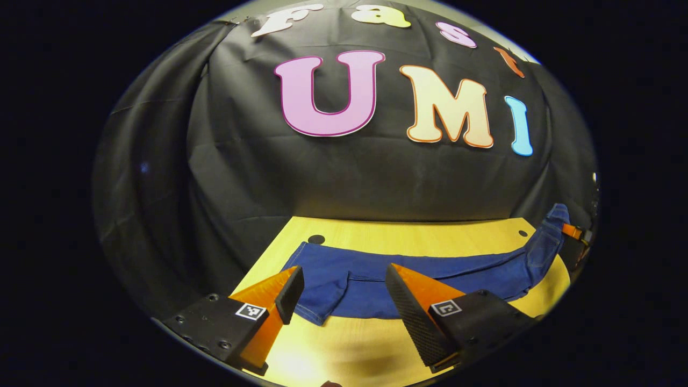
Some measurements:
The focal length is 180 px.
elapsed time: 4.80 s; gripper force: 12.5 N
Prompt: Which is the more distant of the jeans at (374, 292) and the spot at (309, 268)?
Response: The spot at (309, 268)

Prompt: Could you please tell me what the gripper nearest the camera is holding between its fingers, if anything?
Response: The gripper isn't holding anything between its open fingers.

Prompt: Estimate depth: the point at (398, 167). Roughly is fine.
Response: 19 in

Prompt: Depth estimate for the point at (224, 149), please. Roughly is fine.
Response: 20 in

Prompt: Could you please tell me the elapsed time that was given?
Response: The elapsed time given is 4.80 s.

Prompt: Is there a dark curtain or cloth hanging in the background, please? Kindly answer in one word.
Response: Yes

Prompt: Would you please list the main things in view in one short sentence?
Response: In view are blue denim jeans, a wooden table, black and orange gripper fingers, a black cloth backdrop and colourful letters.

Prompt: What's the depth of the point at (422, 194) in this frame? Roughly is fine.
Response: 20 in

